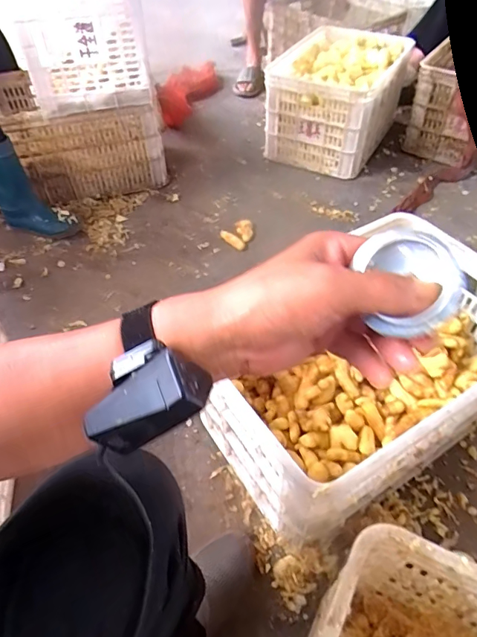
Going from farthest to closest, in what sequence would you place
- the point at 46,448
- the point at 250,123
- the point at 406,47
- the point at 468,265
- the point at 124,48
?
1. the point at 250,123
2. the point at 406,47
3. the point at 124,48
4. the point at 468,265
5. the point at 46,448

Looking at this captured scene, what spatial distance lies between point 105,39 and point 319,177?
754 millimetres

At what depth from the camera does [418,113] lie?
141.5cm

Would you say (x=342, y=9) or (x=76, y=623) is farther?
(x=342, y=9)

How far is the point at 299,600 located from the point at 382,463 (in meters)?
0.31

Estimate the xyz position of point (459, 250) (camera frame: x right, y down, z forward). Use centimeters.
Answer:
(40.1, -12.3, 79.6)

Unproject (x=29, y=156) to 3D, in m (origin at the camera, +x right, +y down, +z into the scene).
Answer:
(-0.613, -0.474, 1.287)

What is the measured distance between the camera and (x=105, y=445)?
0.24m

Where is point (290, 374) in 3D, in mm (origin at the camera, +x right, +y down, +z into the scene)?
(99, 106, 830)

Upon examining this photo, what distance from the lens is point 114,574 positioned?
32.2 cm

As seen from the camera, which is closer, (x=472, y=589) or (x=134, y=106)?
(x=472, y=589)

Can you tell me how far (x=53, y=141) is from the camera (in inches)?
50.06

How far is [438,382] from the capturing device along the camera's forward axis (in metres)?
0.77

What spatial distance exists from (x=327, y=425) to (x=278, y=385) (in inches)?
5.25

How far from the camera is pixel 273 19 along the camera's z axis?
1892mm

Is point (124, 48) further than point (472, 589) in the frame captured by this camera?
Yes

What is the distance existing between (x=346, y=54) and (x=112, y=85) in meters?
0.83

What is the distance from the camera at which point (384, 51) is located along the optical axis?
142.4cm

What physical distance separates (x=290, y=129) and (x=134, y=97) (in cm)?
52.4

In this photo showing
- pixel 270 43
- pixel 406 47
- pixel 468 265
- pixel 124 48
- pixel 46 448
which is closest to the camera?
pixel 46 448

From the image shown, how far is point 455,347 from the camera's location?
30.60 inches

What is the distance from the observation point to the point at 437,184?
4.670 ft

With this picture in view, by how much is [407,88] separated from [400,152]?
0.43m
